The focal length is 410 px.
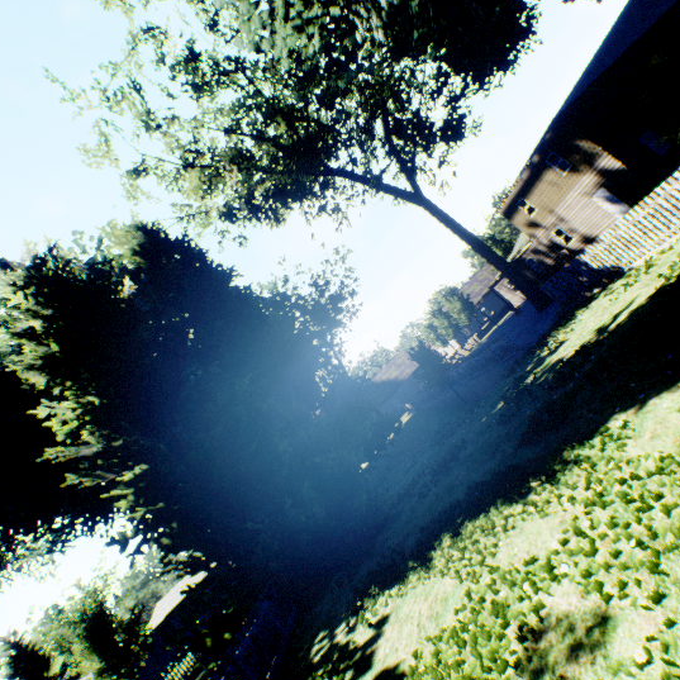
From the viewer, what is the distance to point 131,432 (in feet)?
36.5

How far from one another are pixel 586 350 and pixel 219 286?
22.3 meters

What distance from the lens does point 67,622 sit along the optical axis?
2541 cm

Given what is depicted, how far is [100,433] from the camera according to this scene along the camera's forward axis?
14091 millimetres

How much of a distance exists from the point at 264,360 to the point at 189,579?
157 feet

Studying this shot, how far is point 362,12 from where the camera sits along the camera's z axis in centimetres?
1364

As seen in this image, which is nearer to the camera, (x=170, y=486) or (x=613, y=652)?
(x=613, y=652)

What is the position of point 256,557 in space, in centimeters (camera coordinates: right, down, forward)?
(-216, 568, 1062)

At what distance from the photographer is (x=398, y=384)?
66.2m

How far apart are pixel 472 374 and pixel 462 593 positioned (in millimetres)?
17205

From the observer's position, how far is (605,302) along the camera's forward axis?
438 inches

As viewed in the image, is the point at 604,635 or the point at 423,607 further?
the point at 423,607

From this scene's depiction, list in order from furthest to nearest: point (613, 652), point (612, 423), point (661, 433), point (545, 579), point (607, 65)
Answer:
point (607, 65), point (612, 423), point (661, 433), point (545, 579), point (613, 652)

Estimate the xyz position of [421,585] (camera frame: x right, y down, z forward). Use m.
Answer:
(1.30, 3.93, 6.43)

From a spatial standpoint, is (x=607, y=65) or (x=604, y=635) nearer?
(x=604, y=635)

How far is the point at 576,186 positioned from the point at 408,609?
93.1ft

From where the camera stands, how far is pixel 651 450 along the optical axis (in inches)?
166

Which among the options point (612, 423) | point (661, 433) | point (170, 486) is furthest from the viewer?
point (170, 486)

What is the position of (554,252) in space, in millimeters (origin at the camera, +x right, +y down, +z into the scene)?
(17197, -6989, 31947)

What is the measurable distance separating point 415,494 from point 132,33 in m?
22.8

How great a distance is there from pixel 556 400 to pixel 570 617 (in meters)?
5.35

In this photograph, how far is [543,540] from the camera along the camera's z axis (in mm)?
4578

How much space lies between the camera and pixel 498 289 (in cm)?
4200
